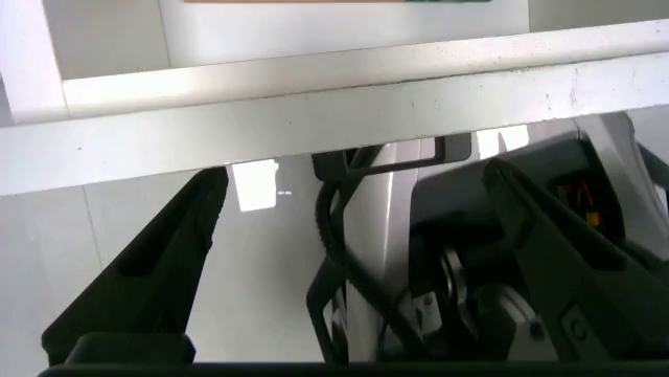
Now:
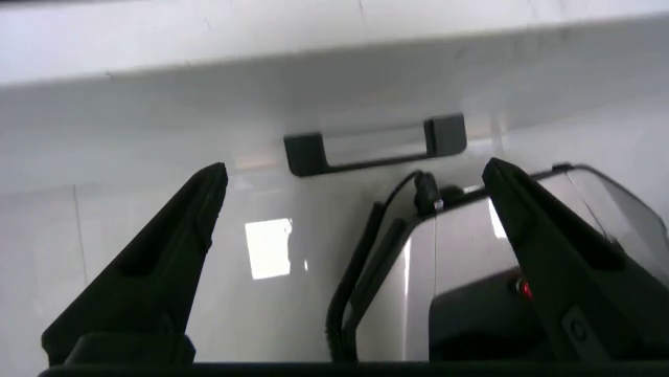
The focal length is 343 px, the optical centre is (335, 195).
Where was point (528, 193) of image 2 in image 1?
on the gripper
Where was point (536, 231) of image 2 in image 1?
on the gripper
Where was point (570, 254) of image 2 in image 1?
on the gripper
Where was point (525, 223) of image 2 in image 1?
on the gripper
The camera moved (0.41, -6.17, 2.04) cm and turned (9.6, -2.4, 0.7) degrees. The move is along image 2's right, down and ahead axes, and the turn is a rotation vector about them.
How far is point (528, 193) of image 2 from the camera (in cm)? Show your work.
Same point in image 1: it moves with the camera, so can't triangulate
Depth ≈ 10.1 cm
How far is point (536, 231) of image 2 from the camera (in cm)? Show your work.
Same point in image 1: it moves with the camera, so can't triangulate
Depth ≈ 9.4 cm
